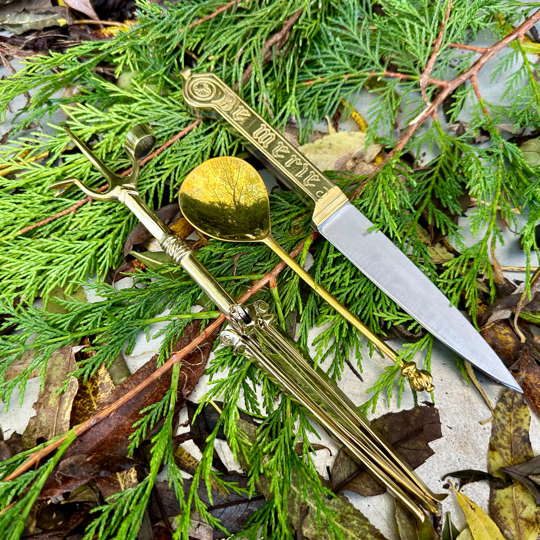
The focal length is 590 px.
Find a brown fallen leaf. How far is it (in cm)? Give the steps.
Position in the image: (129, 412)
Endpoints: (41, 493), (216, 330)
Apparent span = sqrt((216 - 41)^2 + (493 - 330)^2) = 239 px
True span: about 10.5 cm
Depth = focal length * true span / apparent span = 590 * 10.5 / 239 = 25.9 cm
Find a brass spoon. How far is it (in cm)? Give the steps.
Position in the image: (248, 219)
Endpoints: (194, 169), (431, 390)
Apparent span = sqrt((431 - 194)^2 + (390 - 169)^2) = 324 px
True span: about 15.2 cm
Depth = focal length * true span / apparent span = 590 * 15.2 / 324 = 27.7 cm
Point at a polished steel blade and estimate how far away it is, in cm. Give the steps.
Position in the image: (410, 288)
Endpoints: (331, 215), (520, 390)
Apparent span = sqrt((520 - 331)^2 + (390 - 215)^2) = 258 px
True span: about 12.0 cm
Depth = focal length * true span / apparent span = 590 * 12.0 / 258 = 27.4 cm
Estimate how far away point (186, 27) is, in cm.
31.1
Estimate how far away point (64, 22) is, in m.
0.35
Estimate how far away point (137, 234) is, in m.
0.30
